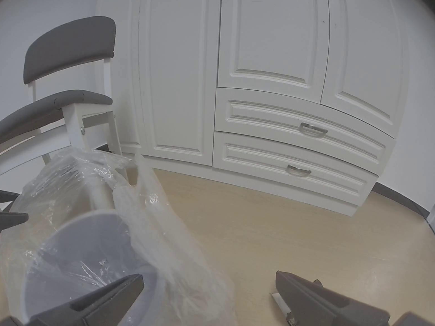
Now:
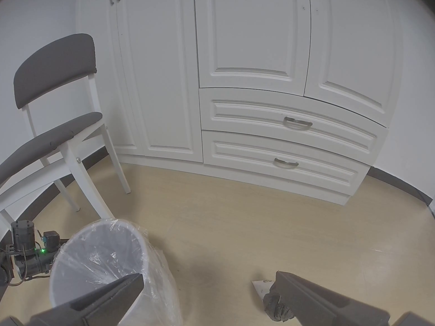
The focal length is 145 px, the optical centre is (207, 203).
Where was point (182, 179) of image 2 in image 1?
[188, 182]
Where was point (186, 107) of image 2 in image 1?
[200, 106]
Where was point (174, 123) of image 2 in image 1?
[185, 122]
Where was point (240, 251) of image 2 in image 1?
[255, 259]
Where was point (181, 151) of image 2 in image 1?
[189, 152]
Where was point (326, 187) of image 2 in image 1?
[336, 197]
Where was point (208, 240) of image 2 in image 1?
[219, 247]
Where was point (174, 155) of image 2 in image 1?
[181, 157]
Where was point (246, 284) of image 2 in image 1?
[263, 296]
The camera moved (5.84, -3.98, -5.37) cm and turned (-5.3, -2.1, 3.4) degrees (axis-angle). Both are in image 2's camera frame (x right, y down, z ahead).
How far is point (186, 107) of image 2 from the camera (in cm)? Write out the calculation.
Same point in image 1: (200, 106)
Lens distortion: too large to triangulate
Depth ≈ 56.9 cm
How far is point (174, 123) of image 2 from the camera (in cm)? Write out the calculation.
Same point in image 1: (185, 122)
Lens distortion: too large to triangulate
Depth ≈ 64.6 cm
